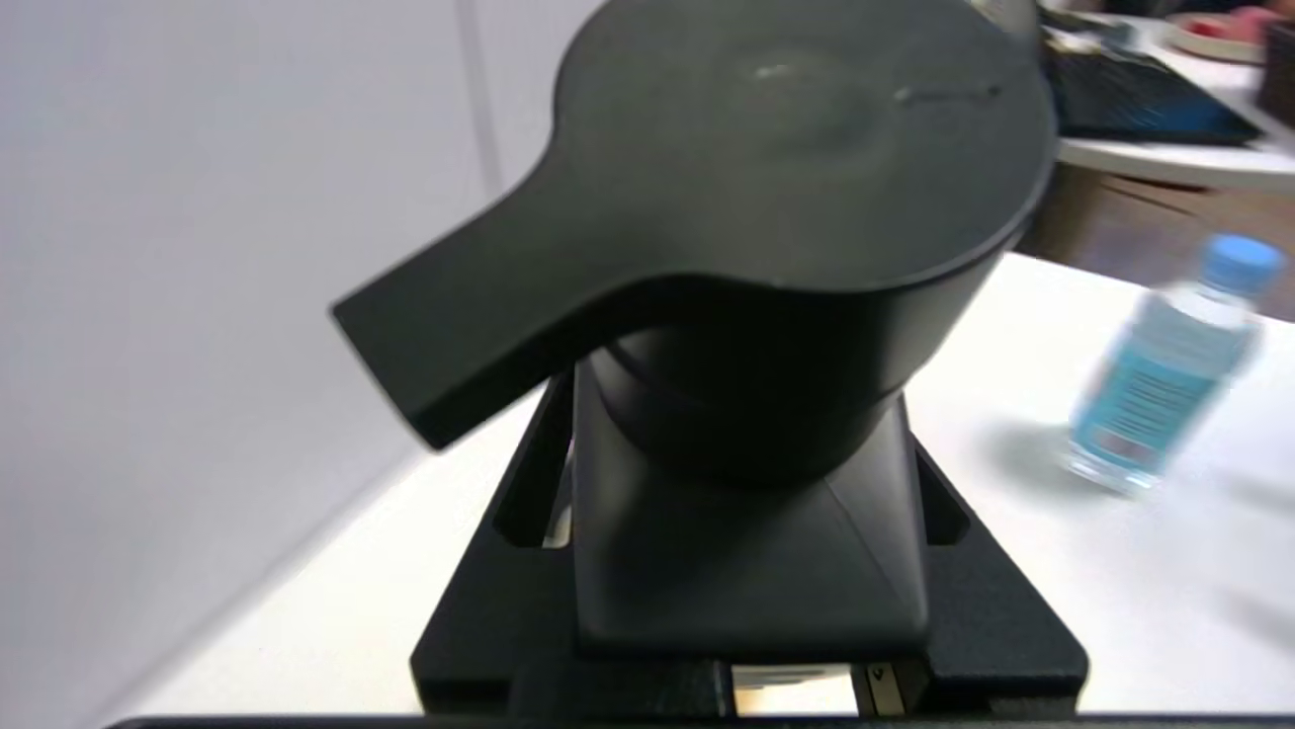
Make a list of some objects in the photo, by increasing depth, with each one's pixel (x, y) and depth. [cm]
clear plastic bottle: [1185, 340]; 37.1 cm
black laptop: [1105, 93]; 102.2 cm

